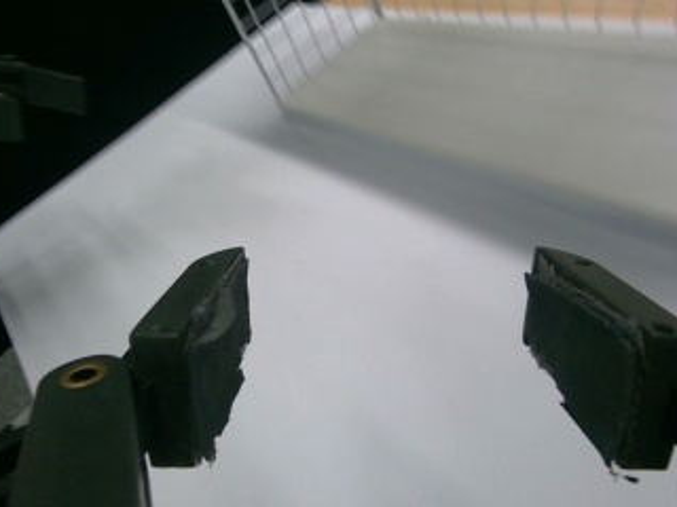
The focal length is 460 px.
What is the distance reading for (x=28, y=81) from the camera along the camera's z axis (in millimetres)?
300

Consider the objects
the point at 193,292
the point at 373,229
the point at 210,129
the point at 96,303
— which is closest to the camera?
the point at 193,292

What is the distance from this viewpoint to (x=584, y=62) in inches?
12.48

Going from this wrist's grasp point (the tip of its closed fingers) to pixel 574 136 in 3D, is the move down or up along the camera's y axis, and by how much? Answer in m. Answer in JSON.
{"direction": "up", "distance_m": 0.079}

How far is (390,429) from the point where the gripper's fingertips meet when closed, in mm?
139

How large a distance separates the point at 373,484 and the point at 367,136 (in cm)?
25.8

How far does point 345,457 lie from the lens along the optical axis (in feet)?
0.737

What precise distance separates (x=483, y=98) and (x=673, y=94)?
0.381 feet

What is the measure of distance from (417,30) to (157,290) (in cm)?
33.0

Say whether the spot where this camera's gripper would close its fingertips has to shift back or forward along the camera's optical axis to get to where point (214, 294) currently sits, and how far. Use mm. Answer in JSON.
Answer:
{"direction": "back", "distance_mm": 30}

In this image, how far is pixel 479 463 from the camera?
0.659ft

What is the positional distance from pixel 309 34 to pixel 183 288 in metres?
0.522

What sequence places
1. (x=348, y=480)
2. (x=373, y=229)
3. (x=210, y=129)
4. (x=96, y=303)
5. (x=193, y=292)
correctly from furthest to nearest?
(x=210, y=129), (x=96, y=303), (x=373, y=229), (x=348, y=480), (x=193, y=292)

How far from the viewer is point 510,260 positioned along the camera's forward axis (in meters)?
0.258

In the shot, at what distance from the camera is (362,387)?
0.800ft

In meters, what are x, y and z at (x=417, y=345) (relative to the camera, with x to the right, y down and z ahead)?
(0.043, 0.050, 0.247)

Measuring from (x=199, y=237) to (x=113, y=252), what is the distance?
91 mm

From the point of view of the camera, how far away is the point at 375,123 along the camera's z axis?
366mm

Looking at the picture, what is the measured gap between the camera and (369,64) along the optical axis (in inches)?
16.76

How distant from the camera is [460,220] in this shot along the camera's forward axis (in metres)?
0.290

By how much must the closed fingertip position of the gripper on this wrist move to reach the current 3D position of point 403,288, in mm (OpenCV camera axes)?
(27, 14, 162)

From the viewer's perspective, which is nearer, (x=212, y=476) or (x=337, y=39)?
(x=212, y=476)

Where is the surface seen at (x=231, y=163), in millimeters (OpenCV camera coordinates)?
(-99, -83, 429)

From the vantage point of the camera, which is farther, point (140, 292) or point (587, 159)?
point (140, 292)

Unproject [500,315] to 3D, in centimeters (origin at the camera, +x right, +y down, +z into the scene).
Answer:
(8.5, 3.3, 24.0)

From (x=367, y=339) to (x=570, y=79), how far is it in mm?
228
